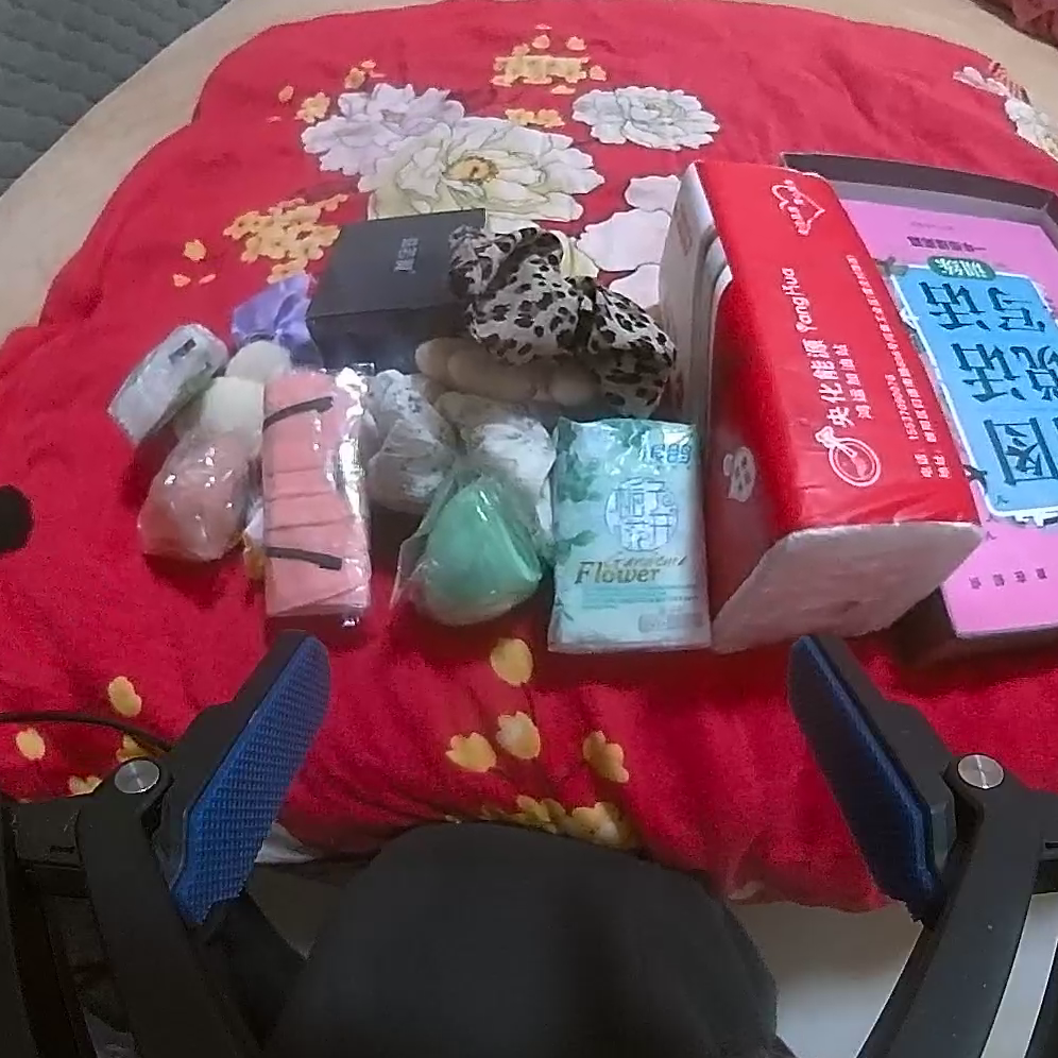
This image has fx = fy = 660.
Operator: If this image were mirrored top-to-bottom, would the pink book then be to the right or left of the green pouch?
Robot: Right.
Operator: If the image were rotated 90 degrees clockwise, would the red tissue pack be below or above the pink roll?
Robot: Below.
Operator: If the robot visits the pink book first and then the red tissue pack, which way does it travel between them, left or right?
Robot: Left.
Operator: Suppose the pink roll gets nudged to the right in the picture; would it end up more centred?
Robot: Yes.
